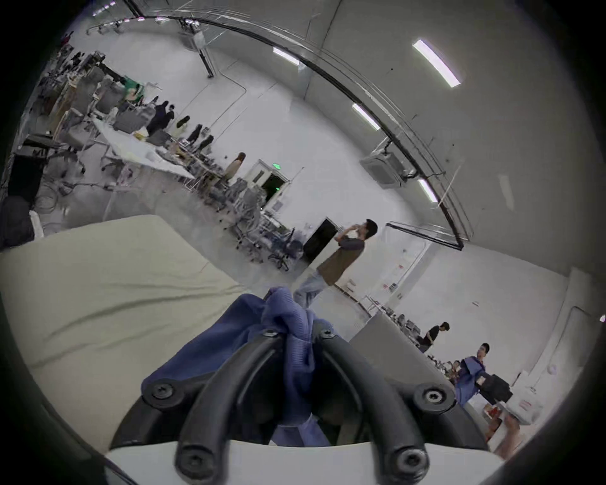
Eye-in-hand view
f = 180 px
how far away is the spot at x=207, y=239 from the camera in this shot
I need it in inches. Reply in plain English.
Measured from the camera, the spot at x=207, y=239 is 107.1 in away.
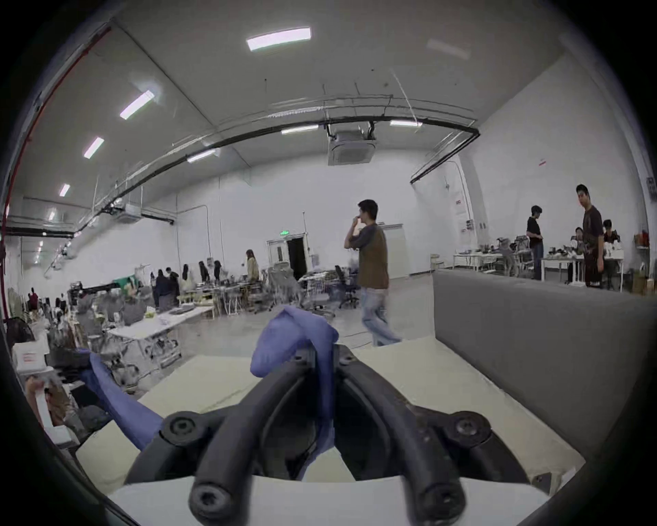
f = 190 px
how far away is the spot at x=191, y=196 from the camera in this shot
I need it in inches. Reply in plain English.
Measured from the camera, the spot at x=191, y=196 is 274.5 in away.
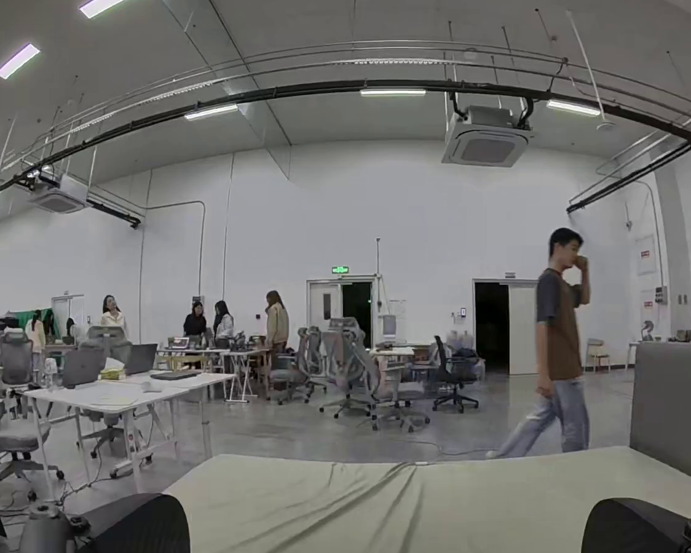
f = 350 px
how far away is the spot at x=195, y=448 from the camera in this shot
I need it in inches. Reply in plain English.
Measured from the camera, the spot at x=195, y=448 is 112.9 in away.
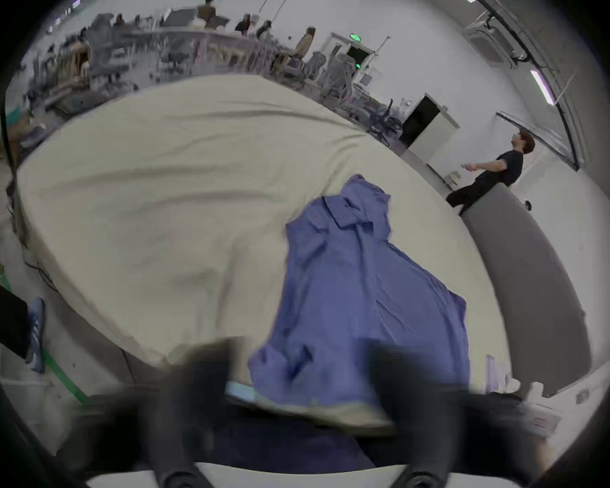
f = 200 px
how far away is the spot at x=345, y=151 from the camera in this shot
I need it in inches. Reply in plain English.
Measured from the camera, the spot at x=345, y=151 is 26.0 in away.
